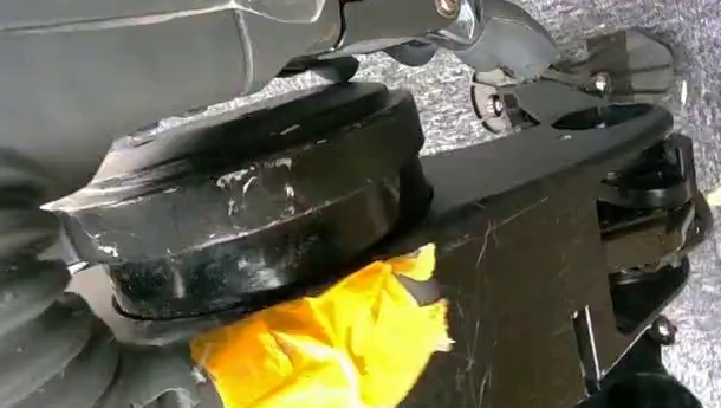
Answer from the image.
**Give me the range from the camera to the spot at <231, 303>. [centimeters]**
12.2 centimeters

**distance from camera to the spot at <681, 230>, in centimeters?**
16.9 centimeters

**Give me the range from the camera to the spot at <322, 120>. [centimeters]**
11.9 centimeters

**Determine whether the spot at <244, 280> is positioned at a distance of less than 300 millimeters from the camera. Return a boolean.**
true

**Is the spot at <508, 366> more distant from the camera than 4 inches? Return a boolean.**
true

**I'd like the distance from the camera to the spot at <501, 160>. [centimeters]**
16.4 centimeters

